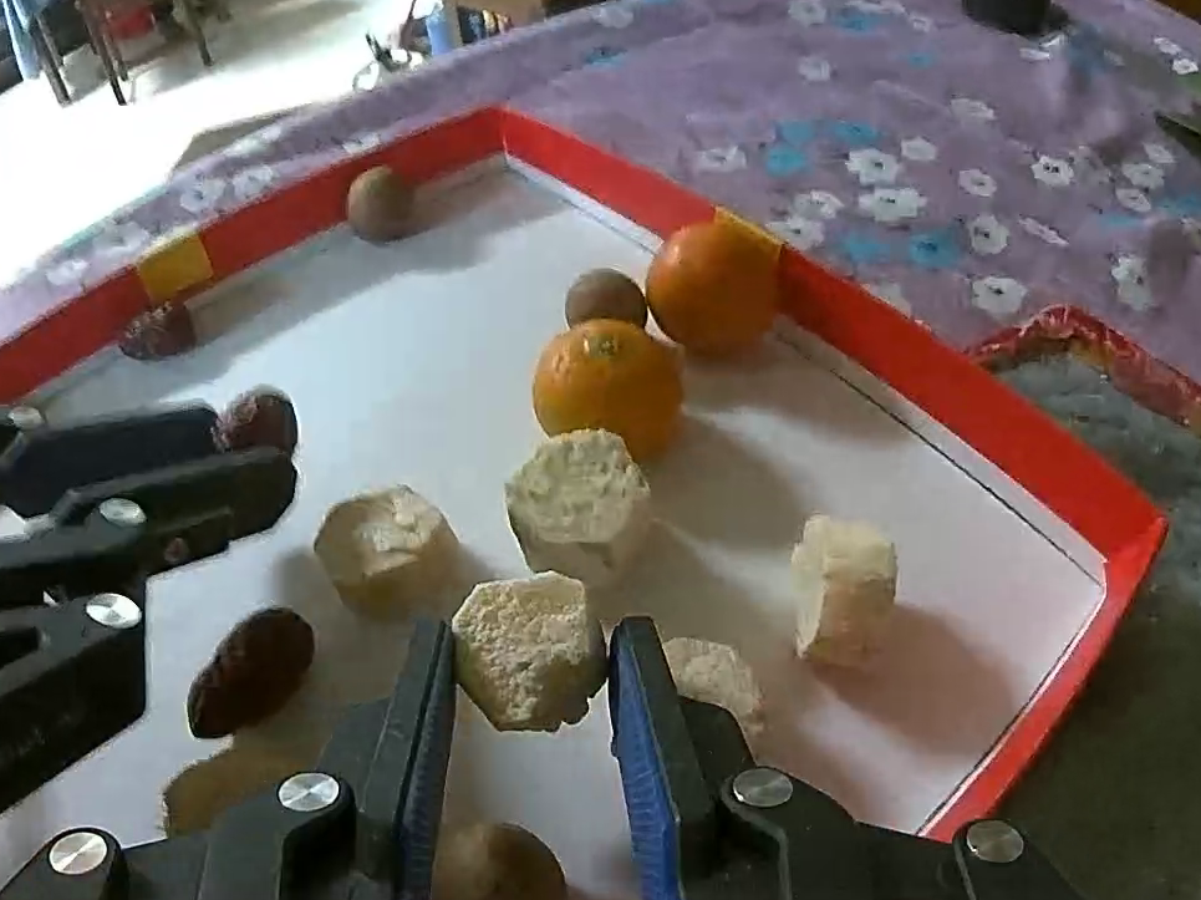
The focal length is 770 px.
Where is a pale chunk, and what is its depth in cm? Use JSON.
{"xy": [522, 647], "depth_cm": 11.2}
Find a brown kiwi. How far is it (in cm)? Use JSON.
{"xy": [498, 879], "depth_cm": 10.6}
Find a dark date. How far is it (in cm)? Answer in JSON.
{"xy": [252, 667], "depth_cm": 13.8}
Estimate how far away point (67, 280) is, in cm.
28.7
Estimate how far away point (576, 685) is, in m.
0.111
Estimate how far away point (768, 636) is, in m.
0.146
